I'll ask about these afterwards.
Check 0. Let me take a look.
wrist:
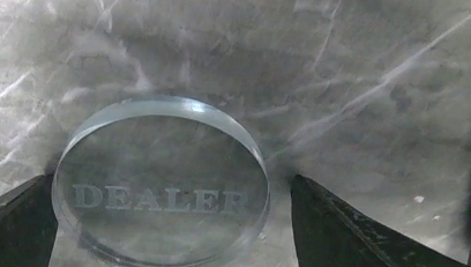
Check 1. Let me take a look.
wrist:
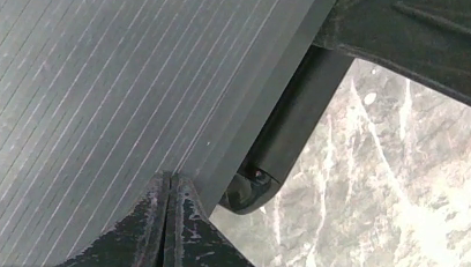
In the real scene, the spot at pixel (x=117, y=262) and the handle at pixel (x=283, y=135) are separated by 179 mm, point to point.
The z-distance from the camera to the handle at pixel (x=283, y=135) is 253 mm.
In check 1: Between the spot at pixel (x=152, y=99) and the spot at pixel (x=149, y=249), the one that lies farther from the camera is the spot at pixel (x=152, y=99).
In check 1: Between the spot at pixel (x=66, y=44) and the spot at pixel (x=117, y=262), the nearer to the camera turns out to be the spot at pixel (x=117, y=262).
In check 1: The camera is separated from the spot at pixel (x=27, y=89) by 133 mm.
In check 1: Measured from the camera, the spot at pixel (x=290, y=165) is 258 mm away.
